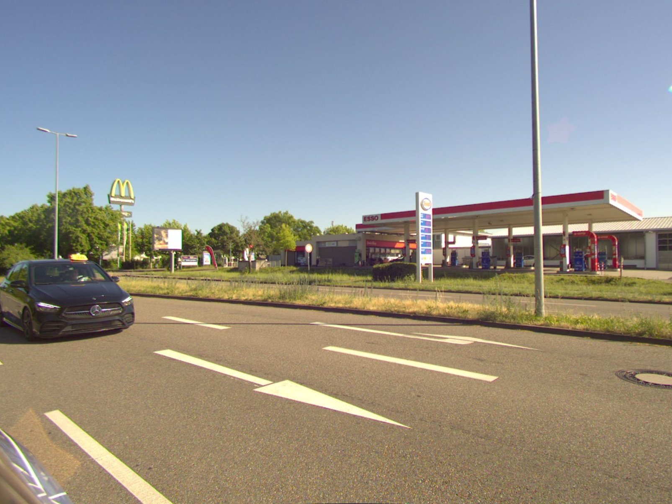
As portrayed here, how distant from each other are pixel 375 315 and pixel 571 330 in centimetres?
450

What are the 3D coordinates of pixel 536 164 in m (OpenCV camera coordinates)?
(4.21, -1.78, 8.60)

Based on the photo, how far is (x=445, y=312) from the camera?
377 inches

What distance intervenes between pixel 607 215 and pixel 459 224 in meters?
13.8

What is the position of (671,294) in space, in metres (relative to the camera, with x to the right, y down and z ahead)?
(16.09, 1.99, 19.36)

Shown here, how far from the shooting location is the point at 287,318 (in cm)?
1054

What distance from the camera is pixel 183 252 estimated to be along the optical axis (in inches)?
2696

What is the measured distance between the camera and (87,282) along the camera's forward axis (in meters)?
9.22

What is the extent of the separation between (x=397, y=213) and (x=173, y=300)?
2891 cm

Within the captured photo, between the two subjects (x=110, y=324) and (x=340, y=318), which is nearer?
(x=110, y=324)

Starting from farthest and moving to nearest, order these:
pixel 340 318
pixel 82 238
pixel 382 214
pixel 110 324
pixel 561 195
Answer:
pixel 82 238 → pixel 382 214 → pixel 561 195 → pixel 340 318 → pixel 110 324

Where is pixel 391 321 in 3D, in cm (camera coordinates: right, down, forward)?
(130, 157, 974)

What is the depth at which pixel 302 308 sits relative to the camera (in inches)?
480

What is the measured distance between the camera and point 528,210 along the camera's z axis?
107 feet

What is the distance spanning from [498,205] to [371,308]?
2707cm

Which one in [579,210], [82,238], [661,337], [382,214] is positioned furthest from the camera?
[82,238]

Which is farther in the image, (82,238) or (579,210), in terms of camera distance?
(82,238)

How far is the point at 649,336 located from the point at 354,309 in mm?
6511

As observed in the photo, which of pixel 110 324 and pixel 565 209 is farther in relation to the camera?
pixel 565 209

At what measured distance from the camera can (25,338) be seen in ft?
27.4

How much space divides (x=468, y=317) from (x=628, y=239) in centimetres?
4924

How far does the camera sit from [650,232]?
147ft

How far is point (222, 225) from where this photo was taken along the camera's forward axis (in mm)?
73543
